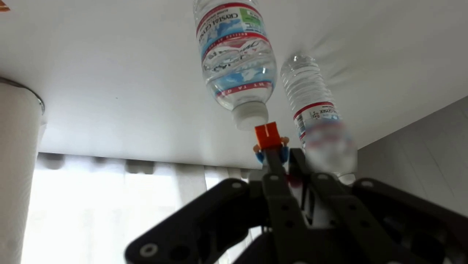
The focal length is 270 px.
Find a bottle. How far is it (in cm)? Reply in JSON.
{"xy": [234, 47], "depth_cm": 21.1}
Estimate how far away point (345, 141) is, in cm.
37.5
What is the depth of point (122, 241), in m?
0.618
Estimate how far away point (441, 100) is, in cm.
65.4
